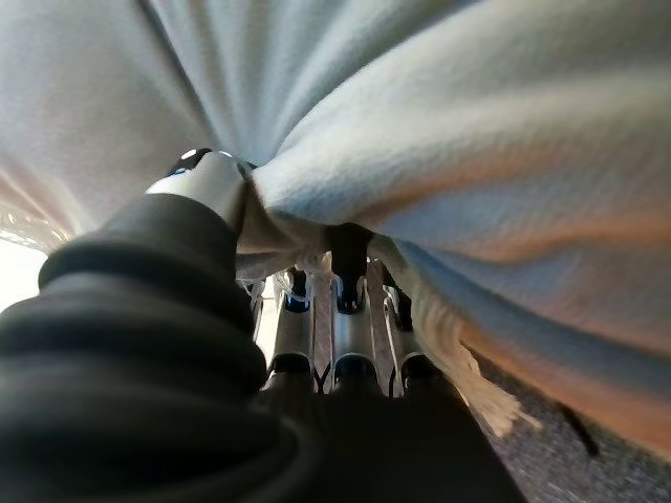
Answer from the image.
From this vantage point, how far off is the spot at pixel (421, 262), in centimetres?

It's roughly 8.8 cm from the lens.

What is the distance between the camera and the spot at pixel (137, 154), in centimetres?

Close to 12.1 cm.

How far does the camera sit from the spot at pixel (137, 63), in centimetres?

Roughly 10.8 cm from the viewpoint.

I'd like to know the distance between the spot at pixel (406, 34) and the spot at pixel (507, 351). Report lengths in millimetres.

The distance is about 82 mm.

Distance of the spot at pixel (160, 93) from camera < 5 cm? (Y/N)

N

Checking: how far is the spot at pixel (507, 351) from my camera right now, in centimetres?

Around 8.5 cm.

